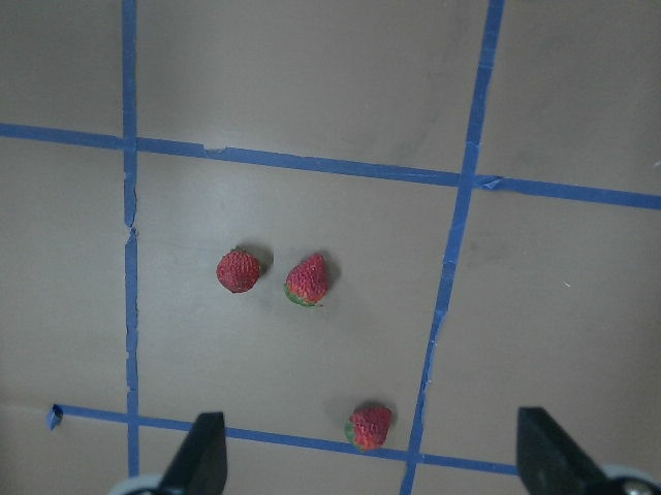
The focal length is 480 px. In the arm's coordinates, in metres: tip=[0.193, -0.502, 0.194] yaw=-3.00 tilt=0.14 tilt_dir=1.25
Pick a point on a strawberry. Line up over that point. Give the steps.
Strawberry: pixel (306, 286)
Spot straight below the gripper: (367, 264)
Gap right in the picture ≈ -0.044 m
Gap up in the picture ≈ -0.008 m
Picture right, in the arm's axes = (cos(yaw), sin(yaw)) = (cos(-3.00), sin(-3.00)) = (-0.990, -0.141)
Picture up, in the arm's axes = (-sin(yaw), cos(yaw)) = (0.141, -0.990)
Move = gap right * picture right + gap up * picture up = -0.044 * (-0.990, -0.141) + (-0.008) * (0.141, -0.990) = (0.042, 0.014) m
Goal = tip + move = (0.193, -0.502) + (0.042, 0.014) = (0.235, -0.488) m
Length of the move = sqrt(0.042^2 + 0.014^2) = 0.044 m
Lined up to begin with (within 0.02 m)? 0.044 >= 0.02, so no
